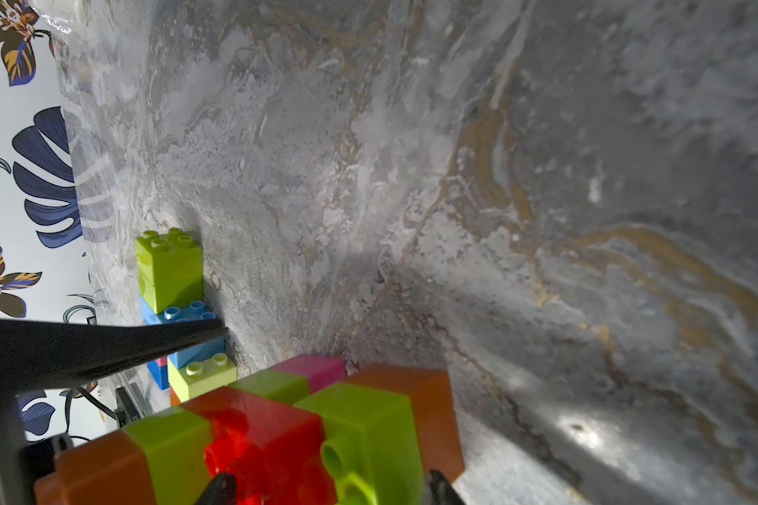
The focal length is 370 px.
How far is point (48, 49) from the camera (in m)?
0.526
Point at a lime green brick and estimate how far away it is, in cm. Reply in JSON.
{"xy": [371, 457], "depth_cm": 8.6}
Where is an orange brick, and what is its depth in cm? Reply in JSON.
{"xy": [104, 475], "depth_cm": 9.9}
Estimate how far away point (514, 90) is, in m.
0.082
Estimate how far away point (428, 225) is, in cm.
10.4
